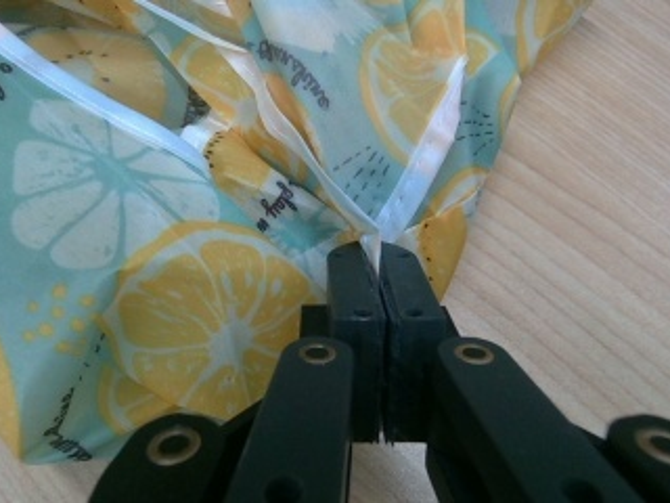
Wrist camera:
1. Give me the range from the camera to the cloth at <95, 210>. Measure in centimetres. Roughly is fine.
10 centimetres
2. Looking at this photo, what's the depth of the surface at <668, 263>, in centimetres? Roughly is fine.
13 centimetres
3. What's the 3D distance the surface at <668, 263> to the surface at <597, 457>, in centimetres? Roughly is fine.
11 centimetres
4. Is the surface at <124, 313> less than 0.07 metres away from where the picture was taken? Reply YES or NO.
NO
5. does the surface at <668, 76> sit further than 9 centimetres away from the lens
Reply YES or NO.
YES
